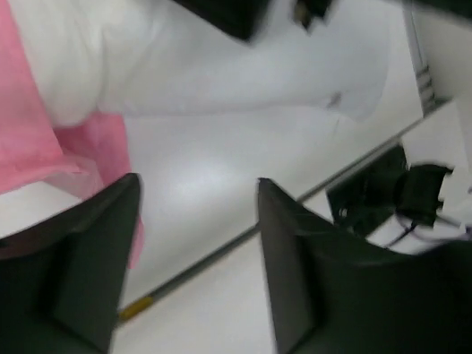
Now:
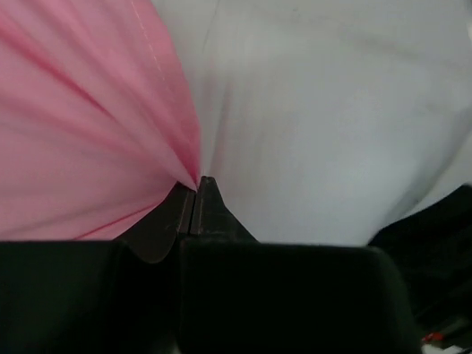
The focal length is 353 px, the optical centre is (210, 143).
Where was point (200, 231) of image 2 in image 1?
on the gripper
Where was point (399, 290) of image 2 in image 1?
on the gripper
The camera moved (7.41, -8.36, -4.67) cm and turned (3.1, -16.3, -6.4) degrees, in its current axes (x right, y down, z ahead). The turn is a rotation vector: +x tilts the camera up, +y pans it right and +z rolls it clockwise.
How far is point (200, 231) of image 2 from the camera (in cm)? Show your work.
Match in image 1: it moves with the camera, so can't triangulate
Depth ~ 8.5 cm
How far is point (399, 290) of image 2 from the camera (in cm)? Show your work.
Match in image 1: it moves with the camera, so can't triangulate
Depth ~ 3.1 cm
